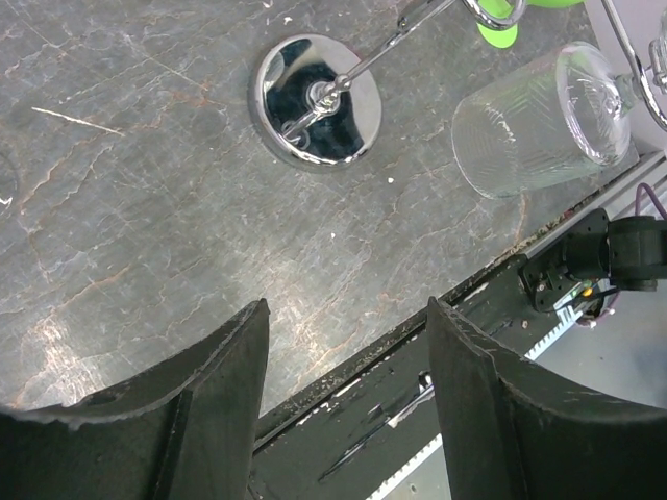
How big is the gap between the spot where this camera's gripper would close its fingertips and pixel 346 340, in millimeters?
340

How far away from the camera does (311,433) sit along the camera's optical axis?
1.491 feet

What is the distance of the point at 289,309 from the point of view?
45.7 cm

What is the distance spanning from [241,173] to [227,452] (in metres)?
0.375

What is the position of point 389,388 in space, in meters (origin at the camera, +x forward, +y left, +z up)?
(0.495, -0.062, -0.153)

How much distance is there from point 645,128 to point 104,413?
2.951ft

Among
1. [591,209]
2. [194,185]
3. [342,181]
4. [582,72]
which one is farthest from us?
[591,209]

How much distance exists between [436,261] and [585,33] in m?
0.465

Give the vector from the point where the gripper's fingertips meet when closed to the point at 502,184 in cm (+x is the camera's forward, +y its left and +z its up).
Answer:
(11.4, -9.6, 5.8)

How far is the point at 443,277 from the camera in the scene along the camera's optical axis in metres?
0.537

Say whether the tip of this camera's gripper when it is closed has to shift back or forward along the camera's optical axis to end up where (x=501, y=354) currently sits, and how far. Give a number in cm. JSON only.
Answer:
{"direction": "back", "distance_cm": 5.4}

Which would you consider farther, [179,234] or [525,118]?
[179,234]

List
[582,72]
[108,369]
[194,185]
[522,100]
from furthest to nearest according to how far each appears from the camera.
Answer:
[194,185], [108,369], [522,100], [582,72]

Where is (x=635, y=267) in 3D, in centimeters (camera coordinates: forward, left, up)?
(49.7, -34.5, -2.0)

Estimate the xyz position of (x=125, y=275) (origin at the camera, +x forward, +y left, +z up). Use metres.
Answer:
(0.400, 0.181, -0.022)

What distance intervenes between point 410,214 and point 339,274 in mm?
115

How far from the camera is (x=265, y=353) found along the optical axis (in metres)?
0.140

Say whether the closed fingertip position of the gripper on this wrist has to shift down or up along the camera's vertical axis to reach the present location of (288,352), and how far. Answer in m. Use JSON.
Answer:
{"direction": "down", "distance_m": 0.084}

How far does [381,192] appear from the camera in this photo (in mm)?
511

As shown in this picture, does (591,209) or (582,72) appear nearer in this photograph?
(582,72)

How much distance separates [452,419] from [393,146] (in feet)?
1.458

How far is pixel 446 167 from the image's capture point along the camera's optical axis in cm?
55.1

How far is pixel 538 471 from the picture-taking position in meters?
0.060

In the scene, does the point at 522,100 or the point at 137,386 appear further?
the point at 522,100

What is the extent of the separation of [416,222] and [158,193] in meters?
0.279

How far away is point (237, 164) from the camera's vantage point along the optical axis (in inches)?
17.60

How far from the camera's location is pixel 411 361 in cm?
50.9
